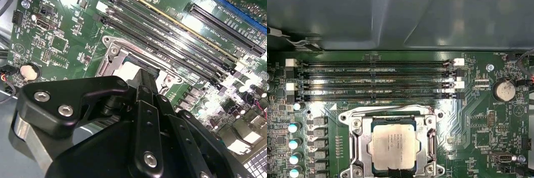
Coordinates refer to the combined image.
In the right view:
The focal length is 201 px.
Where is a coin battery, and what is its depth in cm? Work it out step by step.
Position in the image: (503, 90)
Endpoints: (492, 91), (516, 91)
Size in pixels = 516 - 492 = 24 px
Real size ~ 2.4 cm
Depth = focal length * real size / size in pixels = 201 * 2.4 / 24 = 20.1 cm
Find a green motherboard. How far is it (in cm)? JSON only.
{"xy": [468, 144], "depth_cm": 20.4}
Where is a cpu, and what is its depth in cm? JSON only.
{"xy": [392, 146], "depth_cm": 18.9}
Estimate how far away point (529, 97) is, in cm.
22.3
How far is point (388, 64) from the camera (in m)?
0.192
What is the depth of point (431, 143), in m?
0.195
